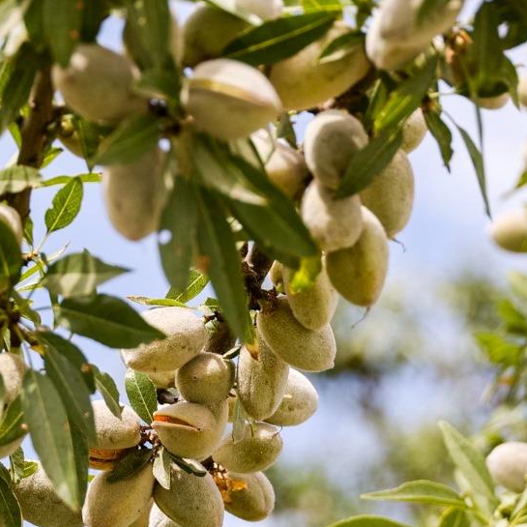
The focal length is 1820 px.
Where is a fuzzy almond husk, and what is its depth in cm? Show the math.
Position in the image: (169, 344)
Edges: (131, 368), (199, 316)
Size in the image = sqrt((199 - 131)^2 + (368 - 316)^2) = 86 px
Actual size: about 3.6 cm
Distance = focal length * actual size / size in the image = 1820 * 3.6 / 86 = 76.2 cm
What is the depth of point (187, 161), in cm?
66.0
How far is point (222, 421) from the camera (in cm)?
78.1
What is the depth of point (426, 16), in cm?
66.5
